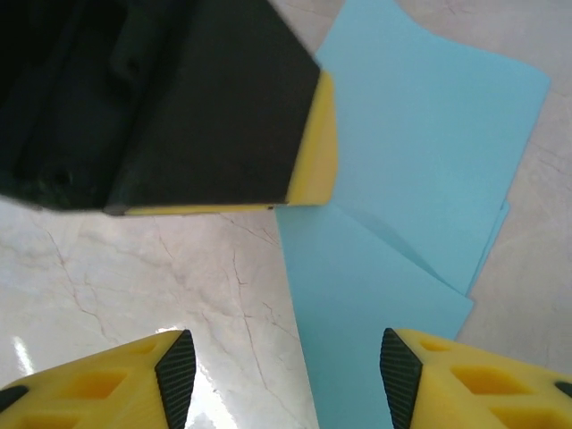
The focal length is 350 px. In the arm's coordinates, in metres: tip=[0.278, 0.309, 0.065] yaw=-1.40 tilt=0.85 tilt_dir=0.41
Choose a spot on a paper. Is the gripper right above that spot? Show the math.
Paper: at (354, 286)
Where the gripper would land: (322, 347)
Error right in the picture ≈ 0.014 m
Error up in the picture ≈ 0.024 m
Picture right, in the arm's axes = (cos(yaw), sin(yaw)) = (cos(-1.40), sin(-1.40)) = (0.170, -0.985)
Picture up, in the arm's axes = (-sin(yaw), cos(yaw)) = (0.985, 0.170)
Move = error right · picture right + error up · picture up = 0.014 · (0.170, -0.985) + 0.024 · (0.985, 0.170) = (0.026, -0.010) m
Target = tip + move = (0.278, 0.309) + (0.026, -0.010) = (0.304, 0.299) m
Length of the move = √(0.026² + (-0.010)²) = 0.028 m
Lined up (within 0.02 m)? 0.028 ≥ 0.02, so no
